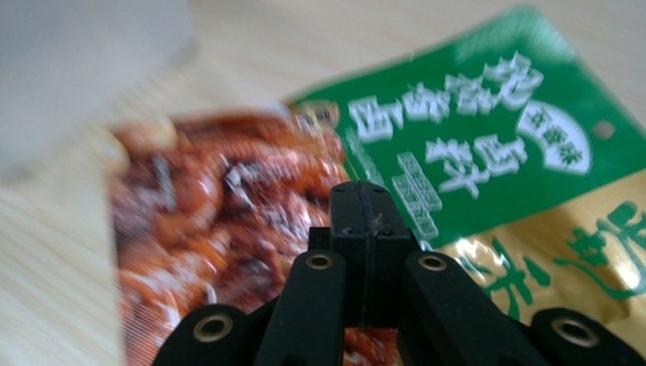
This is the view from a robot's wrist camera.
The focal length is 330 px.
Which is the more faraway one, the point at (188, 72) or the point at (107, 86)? The point at (188, 72)
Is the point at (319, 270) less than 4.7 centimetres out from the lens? Nope
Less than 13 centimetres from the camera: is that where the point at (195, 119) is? Nope
